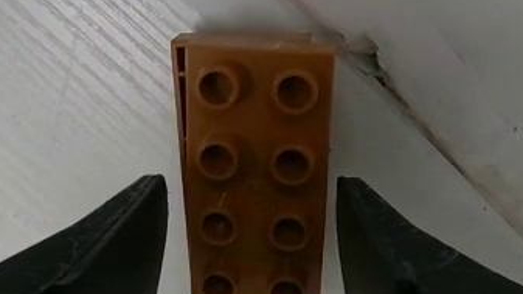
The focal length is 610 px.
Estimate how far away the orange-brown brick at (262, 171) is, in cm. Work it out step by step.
Real span ~ 3.1 cm
Edge pixels: (182, 171), (326, 171)
Apparent span = 326 - 182 = 144 px
Distance from the camera = focal length * real span / apparent span = 610 * 3.1 / 144 = 13.1 cm
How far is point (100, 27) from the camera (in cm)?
15.0
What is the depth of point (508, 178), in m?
0.15
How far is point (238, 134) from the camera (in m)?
0.13
